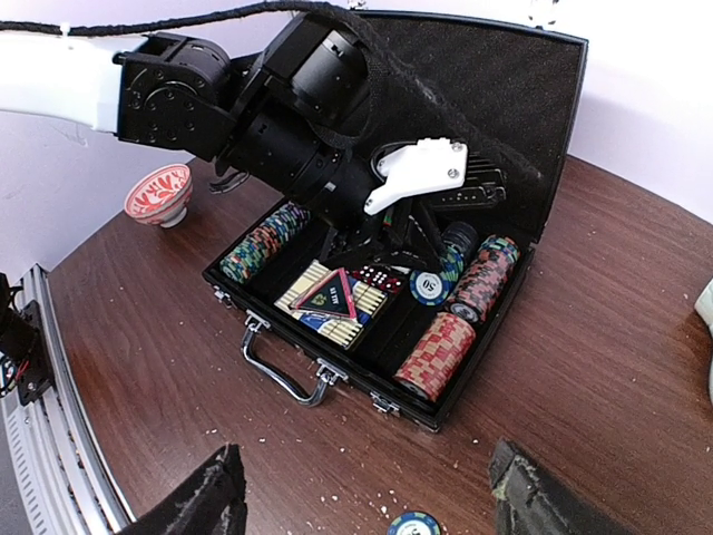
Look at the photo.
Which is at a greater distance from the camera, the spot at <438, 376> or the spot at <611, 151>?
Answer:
the spot at <611, 151>
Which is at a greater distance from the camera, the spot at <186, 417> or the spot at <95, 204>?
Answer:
the spot at <95, 204>
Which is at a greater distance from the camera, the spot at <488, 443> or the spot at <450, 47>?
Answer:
the spot at <450, 47>
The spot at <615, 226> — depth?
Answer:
39.2 cm
